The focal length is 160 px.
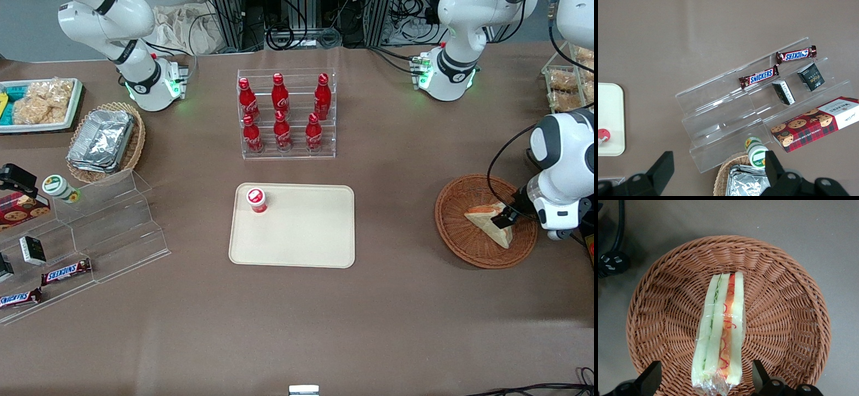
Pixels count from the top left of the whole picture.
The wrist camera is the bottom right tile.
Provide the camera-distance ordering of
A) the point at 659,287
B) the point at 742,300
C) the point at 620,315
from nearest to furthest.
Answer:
1. the point at 742,300
2. the point at 659,287
3. the point at 620,315

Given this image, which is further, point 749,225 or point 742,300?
point 749,225

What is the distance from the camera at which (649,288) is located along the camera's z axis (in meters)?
0.224

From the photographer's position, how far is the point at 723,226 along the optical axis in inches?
9.89

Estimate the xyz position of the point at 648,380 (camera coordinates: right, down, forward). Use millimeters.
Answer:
(-60, 59, 115)

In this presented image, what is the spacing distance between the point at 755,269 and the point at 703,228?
4.17 inches

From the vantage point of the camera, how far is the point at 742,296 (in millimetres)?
206

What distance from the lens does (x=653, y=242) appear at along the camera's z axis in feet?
0.849

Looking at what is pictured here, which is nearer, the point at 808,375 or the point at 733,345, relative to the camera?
the point at 733,345

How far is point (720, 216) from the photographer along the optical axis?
0.818ft

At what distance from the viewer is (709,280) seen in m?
0.251

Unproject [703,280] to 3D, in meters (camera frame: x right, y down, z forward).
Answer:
(-0.042, -0.032, 0.252)

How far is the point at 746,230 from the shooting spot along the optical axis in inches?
9.87

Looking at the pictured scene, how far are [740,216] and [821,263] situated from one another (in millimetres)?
151

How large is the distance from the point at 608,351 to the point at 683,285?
0.649ft

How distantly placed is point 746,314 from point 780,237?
0.438 feet

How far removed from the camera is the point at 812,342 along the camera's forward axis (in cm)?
23.8

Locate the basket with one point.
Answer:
(785,322)

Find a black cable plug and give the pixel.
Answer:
(612, 263)
